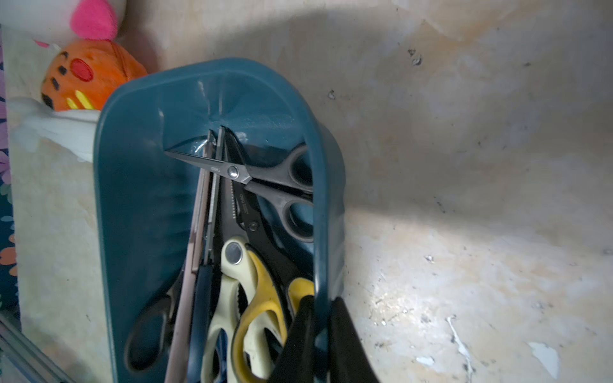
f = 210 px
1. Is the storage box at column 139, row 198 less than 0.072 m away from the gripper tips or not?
No
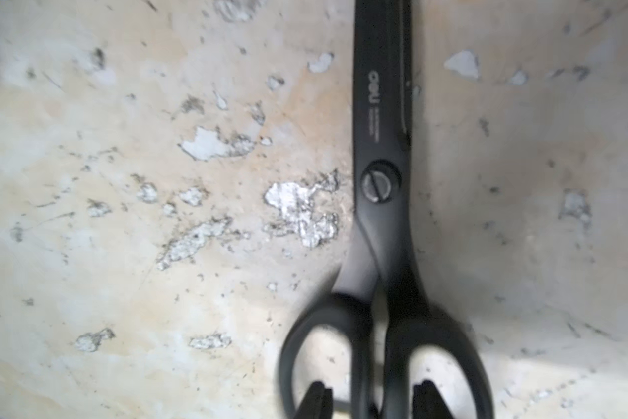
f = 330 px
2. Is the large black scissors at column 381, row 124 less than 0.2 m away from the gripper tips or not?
Yes
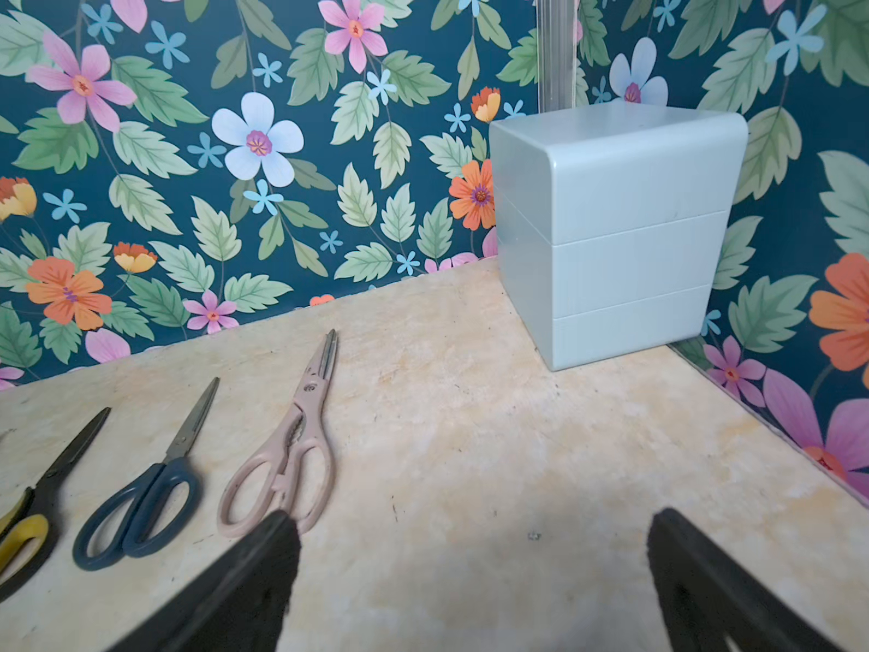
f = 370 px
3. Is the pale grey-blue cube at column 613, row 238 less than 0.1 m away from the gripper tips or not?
No
